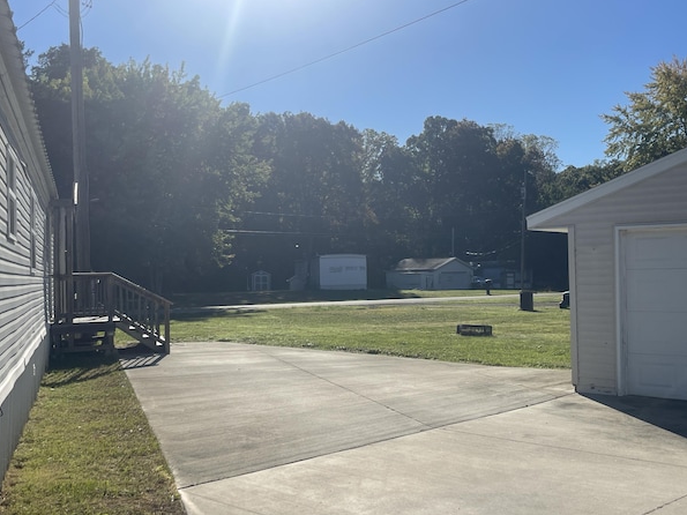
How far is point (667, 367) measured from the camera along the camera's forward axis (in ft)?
28.0

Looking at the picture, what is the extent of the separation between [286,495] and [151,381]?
559 centimetres

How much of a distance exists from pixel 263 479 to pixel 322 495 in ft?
2.02

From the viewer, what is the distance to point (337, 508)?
15.7 ft

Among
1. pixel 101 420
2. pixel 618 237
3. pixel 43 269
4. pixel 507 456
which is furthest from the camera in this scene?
pixel 43 269

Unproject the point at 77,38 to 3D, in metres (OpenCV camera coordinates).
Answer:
(-6.48, -5.34, 16.38)

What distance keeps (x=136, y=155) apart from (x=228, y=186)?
21.8 ft

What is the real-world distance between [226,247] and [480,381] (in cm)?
3315

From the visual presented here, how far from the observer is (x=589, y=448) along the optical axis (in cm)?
633

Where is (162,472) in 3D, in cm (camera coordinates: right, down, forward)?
(-148, 176, 549)

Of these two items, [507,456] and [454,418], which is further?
[454,418]

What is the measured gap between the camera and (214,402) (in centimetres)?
846

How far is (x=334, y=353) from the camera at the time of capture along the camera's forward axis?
44.7 ft

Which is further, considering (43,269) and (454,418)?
(43,269)

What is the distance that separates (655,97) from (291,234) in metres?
35.1

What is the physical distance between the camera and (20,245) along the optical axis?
297 inches

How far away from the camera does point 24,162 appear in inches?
321

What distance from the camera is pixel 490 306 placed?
35315mm

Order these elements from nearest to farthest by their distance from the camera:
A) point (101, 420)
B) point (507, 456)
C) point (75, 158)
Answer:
1. point (507, 456)
2. point (101, 420)
3. point (75, 158)

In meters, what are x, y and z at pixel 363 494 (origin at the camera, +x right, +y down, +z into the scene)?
(0.15, 1.80, 5.06)

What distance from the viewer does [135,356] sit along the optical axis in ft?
43.2

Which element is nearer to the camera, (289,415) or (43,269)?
(289,415)

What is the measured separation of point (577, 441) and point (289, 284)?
57109 millimetres
